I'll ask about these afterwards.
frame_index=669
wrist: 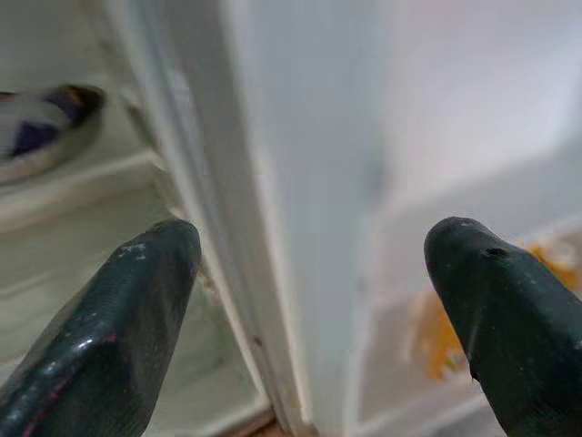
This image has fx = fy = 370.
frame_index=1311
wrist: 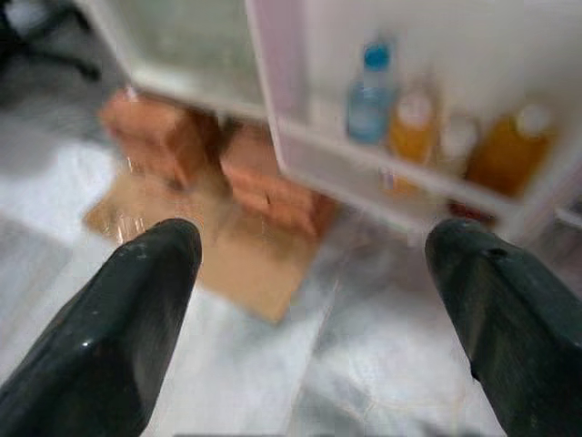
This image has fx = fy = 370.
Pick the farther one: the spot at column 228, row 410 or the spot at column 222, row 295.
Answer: the spot at column 222, row 295
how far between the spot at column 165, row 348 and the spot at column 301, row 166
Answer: 527 millimeters
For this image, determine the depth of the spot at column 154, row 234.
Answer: 82 millimeters
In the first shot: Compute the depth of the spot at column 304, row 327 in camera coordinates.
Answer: 305 millimeters
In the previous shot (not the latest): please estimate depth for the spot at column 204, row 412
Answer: 587 millimeters
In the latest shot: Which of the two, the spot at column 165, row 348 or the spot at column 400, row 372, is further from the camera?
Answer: the spot at column 400, row 372
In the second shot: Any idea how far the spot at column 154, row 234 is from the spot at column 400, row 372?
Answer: 746 millimeters
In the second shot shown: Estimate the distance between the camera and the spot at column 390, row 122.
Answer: 475 millimeters
